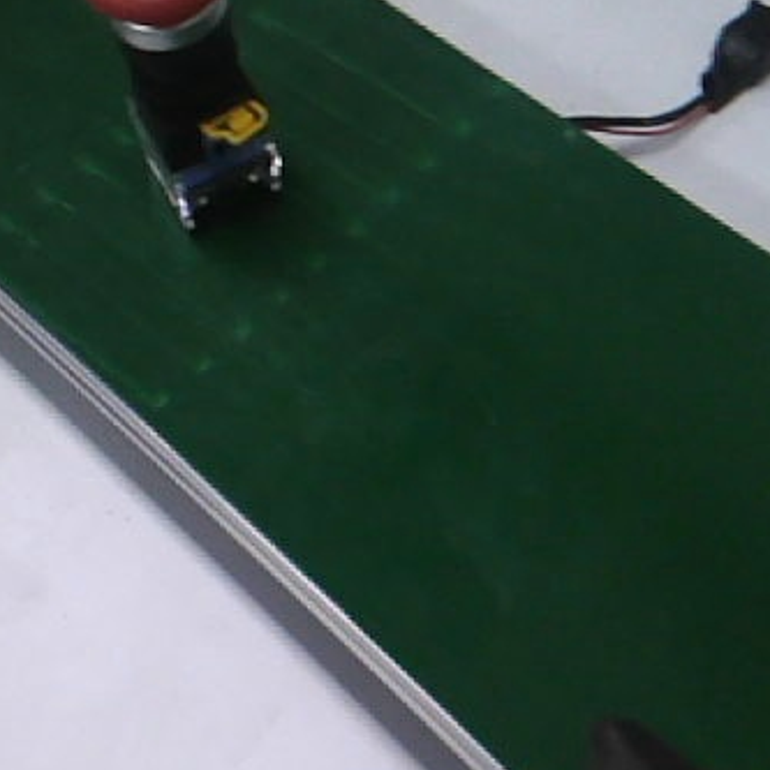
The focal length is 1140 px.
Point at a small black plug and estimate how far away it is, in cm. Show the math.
Location: (757, 40)
Edges: (721, 36), (762, 77)
Apparent span = √((762 - 721)² + (77 - 36)²) = 58 px
Physical span ≈ 2.0 cm
Depth = focal length × physical span / apparent span = 1140 × 2.0 / 58 = 39.3 cm
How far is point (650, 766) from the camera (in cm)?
10.3
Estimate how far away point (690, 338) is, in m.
0.290
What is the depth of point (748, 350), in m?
0.287
